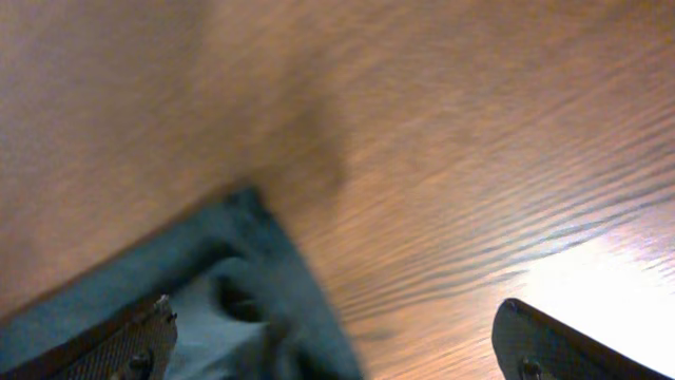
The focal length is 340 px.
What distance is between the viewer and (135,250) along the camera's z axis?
0.221m

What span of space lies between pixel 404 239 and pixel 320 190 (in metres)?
0.054

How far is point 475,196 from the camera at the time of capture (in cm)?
17.7

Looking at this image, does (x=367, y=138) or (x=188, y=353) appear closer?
(x=367, y=138)

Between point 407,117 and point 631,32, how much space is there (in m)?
0.109

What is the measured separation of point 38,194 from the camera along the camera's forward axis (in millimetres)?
234

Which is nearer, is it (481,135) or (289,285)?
(481,135)

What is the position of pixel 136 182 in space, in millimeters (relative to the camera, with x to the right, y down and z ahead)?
(-127, -4, 218)

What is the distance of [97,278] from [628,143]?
31.8 cm

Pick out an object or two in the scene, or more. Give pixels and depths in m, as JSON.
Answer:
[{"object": "trousers", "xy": [228, 290], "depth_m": 0.209}]

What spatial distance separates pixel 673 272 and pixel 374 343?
0.149 m

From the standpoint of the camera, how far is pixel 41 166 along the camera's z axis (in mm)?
232

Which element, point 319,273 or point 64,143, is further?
point 64,143

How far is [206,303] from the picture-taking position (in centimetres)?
21.1

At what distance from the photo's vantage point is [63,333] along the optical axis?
0.779 feet

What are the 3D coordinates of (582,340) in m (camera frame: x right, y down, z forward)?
(0.049, 0.030, 0.067)

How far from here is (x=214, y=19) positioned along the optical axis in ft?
0.657

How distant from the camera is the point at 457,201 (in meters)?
0.179
